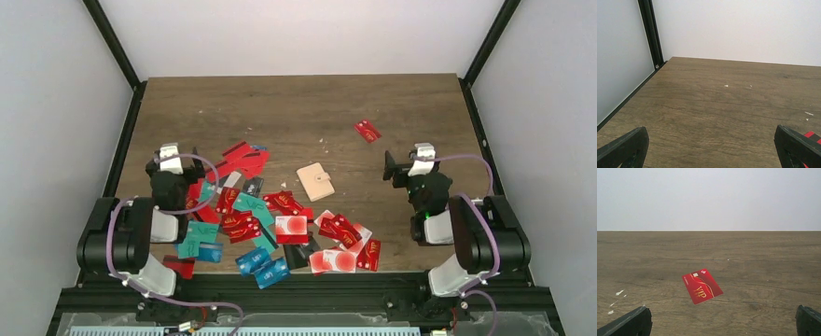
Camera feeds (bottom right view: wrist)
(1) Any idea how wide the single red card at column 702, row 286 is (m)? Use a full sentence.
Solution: The breadth of the single red card at column 702, row 286 is about 0.054 metres.
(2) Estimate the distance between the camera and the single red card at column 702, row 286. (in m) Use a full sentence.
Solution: In camera coordinates, the single red card at column 702, row 286 has a depth of 0.291 metres.
